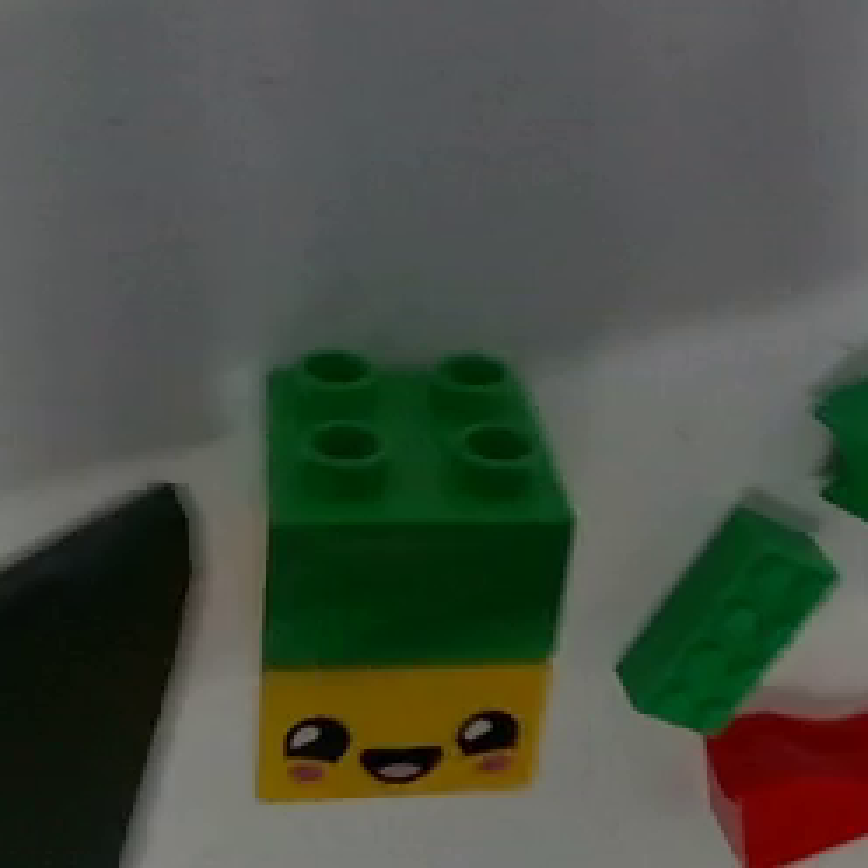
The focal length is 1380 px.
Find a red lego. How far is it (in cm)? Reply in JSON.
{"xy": [799, 785], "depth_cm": 20.8}
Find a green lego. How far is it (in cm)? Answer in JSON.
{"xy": [421, 509], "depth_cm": 13.9}
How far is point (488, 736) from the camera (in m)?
0.16
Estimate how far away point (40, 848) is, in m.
0.11
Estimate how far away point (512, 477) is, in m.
0.14
